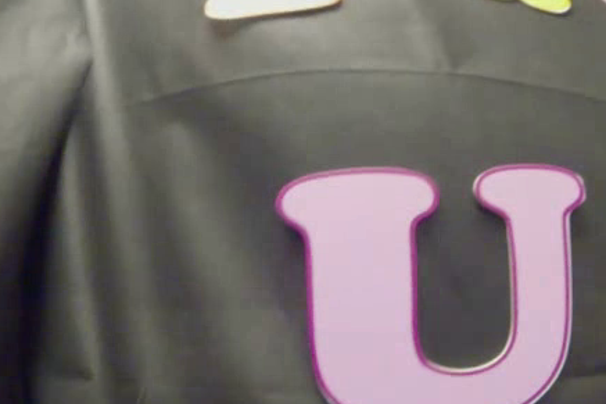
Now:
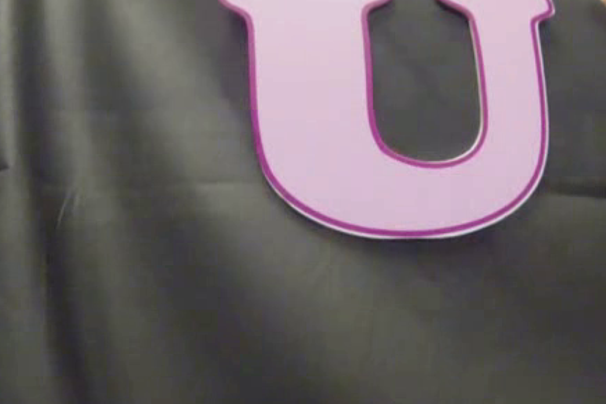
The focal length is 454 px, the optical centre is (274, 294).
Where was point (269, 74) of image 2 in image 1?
[325, 291]
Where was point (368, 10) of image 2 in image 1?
[415, 223]
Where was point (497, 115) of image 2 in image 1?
[525, 321]
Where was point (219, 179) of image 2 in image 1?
[279, 389]
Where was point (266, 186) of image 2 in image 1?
[320, 397]
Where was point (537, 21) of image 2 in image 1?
[568, 212]
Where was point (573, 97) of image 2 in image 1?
[594, 285]
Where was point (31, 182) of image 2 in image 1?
[110, 383]
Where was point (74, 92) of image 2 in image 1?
[144, 295]
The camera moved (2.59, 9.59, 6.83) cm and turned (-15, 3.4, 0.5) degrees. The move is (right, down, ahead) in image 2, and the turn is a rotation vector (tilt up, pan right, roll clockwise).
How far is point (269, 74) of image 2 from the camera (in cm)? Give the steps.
Match in image 1: (325, 291)
Lens distortion: too large to triangulate
Depth by eye ≈ 33.1 cm
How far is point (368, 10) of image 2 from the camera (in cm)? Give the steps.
Match in image 1: (415, 223)
Lens distortion: too large to triangulate
Depth by eye ≈ 30.7 cm
